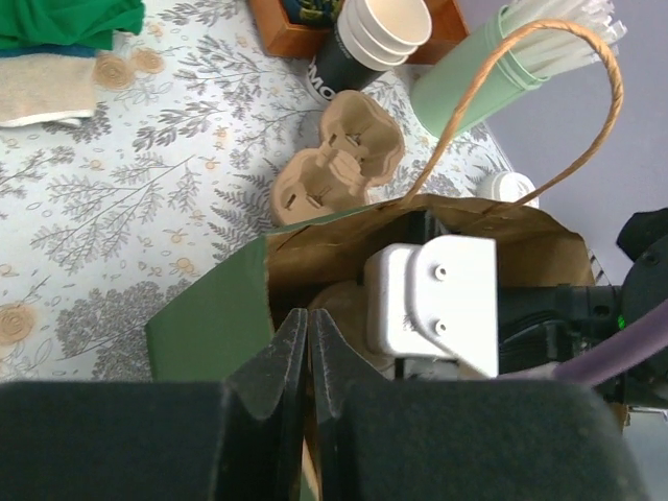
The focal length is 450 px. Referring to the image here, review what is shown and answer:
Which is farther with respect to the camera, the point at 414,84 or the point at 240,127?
the point at 414,84

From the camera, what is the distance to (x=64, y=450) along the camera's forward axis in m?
0.030

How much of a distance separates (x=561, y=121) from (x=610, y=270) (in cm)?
28.3

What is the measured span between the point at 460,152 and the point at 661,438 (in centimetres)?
59.1

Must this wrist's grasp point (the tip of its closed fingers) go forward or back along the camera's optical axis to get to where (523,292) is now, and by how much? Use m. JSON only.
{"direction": "forward", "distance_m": 0.079}

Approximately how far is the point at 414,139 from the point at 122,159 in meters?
0.392

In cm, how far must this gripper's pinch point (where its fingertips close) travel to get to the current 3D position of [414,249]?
5.0

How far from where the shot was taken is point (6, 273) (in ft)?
1.105

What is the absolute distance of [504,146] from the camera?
0.800m

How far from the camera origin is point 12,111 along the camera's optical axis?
35.0cm

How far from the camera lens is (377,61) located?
48.0 centimetres

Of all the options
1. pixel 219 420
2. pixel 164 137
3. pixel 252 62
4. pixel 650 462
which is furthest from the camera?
pixel 650 462

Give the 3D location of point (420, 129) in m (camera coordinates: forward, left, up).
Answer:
(0.652, -0.123, 0.173)

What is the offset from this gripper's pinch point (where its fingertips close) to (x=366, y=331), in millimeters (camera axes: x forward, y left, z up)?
(30, -21, -12)

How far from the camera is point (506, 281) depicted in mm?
309

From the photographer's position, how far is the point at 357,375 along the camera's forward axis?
8.8 cm

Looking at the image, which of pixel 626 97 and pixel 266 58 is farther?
pixel 626 97

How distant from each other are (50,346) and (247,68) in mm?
358

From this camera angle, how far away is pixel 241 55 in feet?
1.694

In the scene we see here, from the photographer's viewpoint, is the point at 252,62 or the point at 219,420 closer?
the point at 219,420

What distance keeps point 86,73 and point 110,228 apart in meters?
0.138

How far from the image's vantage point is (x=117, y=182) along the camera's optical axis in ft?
1.317

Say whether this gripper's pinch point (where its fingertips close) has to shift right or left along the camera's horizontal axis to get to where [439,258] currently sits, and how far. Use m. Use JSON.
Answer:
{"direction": "right", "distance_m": 0.048}

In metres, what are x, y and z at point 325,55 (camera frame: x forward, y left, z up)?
(0.510, 0.011, 0.221)

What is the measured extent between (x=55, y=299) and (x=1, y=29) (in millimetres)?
205

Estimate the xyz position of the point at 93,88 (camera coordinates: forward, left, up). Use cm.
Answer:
(40.0, 22.0, 14.8)

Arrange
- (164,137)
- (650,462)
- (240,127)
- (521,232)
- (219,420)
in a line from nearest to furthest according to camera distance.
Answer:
(219,420) < (521,232) < (164,137) < (240,127) < (650,462)
